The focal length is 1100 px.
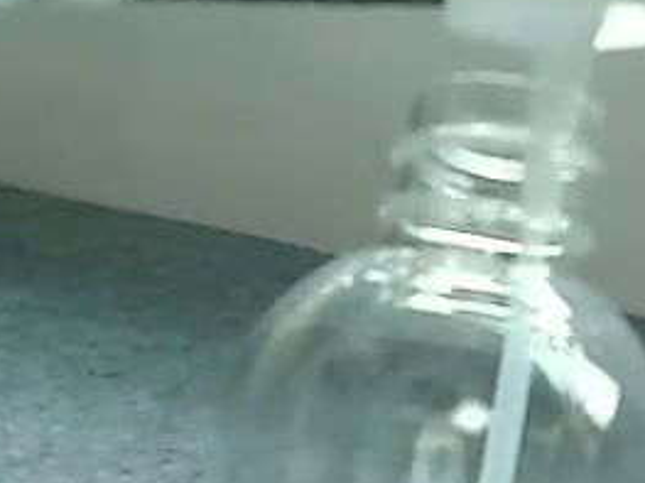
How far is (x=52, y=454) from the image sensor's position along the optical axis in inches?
15.75

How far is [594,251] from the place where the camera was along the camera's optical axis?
49.2 centimetres

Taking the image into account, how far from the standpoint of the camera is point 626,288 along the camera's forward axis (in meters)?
0.49

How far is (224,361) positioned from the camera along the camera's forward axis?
18.30 inches

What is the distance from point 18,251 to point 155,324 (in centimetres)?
13.3

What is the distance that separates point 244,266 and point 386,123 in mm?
103

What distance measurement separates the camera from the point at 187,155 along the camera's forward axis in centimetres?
60.3

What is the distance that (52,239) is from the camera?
61.1 cm

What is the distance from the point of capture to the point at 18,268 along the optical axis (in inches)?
22.60

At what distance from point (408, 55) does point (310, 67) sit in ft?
0.18

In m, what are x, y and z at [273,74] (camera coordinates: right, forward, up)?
(-0.024, 0.554, 0.081)

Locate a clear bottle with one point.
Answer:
[324, 452]

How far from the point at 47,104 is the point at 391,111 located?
22.8 cm

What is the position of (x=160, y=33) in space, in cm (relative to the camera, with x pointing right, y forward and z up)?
(-8.3, 58.4, 10.6)

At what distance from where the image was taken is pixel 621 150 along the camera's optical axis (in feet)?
1.55
